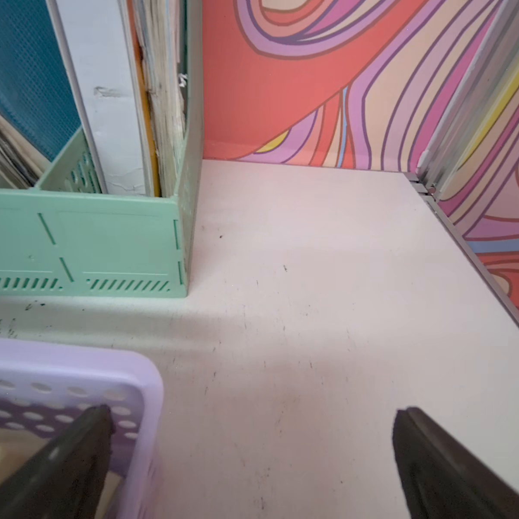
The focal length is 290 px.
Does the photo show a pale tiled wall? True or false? False.
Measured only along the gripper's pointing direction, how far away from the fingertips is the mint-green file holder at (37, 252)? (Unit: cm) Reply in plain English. In the pointing direction, the distance still to close between the jaws and the mint-green file holder at (37, 252) is 11.8 centimetres.
